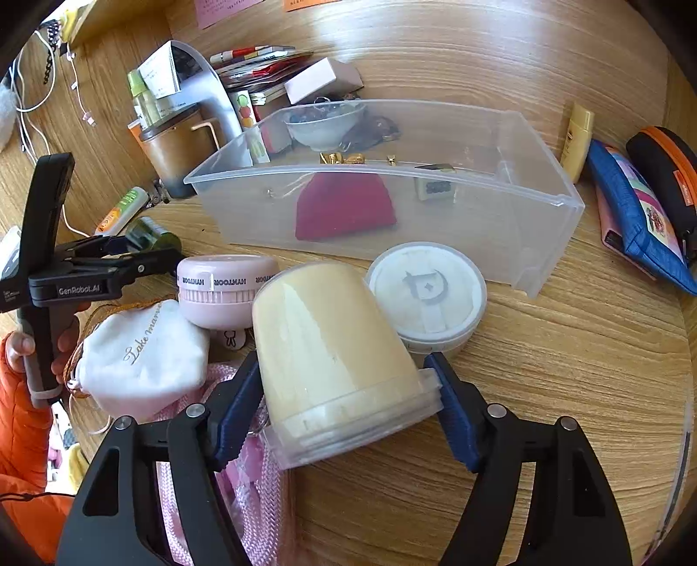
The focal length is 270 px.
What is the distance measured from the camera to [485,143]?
0.689 feet

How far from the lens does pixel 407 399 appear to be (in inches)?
2.82

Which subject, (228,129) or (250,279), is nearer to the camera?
(250,279)

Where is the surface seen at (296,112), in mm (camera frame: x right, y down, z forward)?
(-54, -200, 253)

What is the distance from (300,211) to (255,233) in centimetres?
5.5

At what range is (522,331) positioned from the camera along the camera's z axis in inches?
5.37

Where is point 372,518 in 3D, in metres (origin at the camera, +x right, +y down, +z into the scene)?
(0.013, 0.106, 0.091)

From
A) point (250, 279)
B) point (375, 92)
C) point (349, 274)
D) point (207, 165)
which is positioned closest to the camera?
point (349, 274)

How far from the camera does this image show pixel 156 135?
8.85 inches

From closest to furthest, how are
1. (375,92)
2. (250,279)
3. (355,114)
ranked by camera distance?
(250,279) < (355,114) < (375,92)

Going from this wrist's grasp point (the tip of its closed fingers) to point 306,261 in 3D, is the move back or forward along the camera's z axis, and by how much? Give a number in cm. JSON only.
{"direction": "forward", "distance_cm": 6.7}

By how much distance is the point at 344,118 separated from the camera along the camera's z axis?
243 millimetres

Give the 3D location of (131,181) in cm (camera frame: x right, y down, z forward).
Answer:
(-37.6, -19.2, 33.7)

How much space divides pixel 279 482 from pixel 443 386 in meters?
0.076

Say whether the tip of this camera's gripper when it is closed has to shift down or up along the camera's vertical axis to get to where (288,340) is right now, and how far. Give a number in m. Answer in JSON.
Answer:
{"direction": "up", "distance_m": 0.020}

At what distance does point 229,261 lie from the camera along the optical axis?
0.408ft

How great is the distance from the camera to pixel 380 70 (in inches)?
10.30

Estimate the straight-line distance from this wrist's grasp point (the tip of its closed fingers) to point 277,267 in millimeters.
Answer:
65

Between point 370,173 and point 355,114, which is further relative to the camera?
point 355,114

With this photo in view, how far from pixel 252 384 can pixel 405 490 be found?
86mm

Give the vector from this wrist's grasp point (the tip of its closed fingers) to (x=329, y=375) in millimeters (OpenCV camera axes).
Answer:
(-5, -12, -53)

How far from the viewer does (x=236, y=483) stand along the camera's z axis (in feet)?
0.296

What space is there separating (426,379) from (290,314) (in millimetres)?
51

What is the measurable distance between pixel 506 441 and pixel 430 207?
11.2 cm

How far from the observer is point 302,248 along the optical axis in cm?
19.9

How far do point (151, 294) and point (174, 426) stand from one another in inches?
7.73

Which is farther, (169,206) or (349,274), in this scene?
(169,206)
